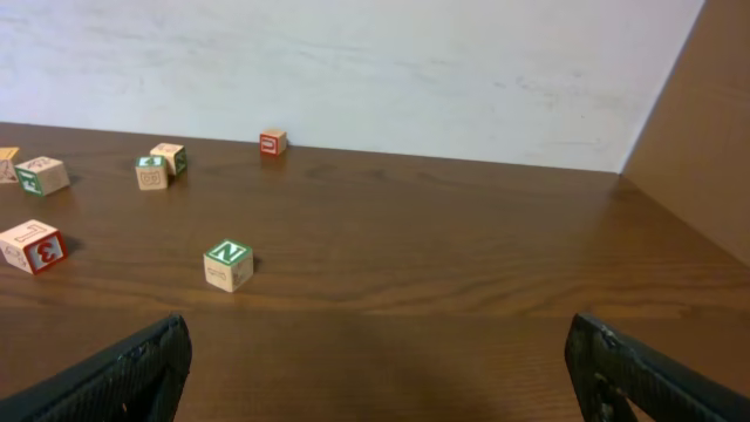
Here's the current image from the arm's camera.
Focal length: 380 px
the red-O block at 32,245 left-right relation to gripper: Left.
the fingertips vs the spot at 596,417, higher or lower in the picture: Higher.
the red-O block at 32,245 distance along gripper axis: 192 mm.
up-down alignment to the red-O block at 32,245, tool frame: 82 mm down.
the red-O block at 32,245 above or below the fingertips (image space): Above.
